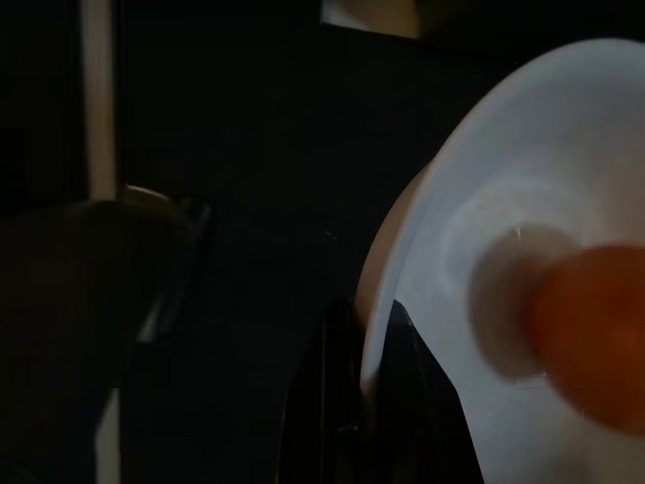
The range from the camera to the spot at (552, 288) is 5.4 inches.
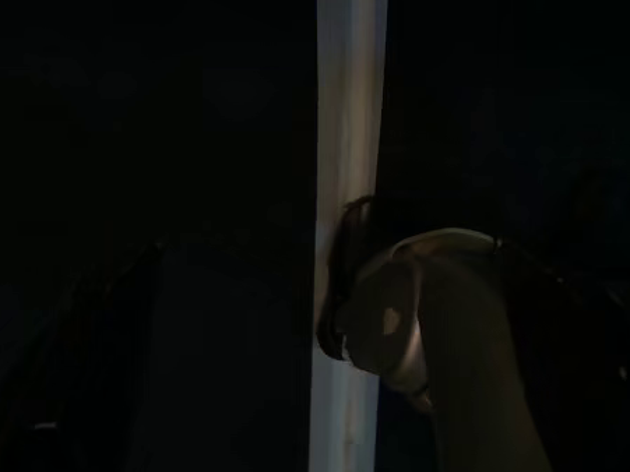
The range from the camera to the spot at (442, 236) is 10.8 inches.
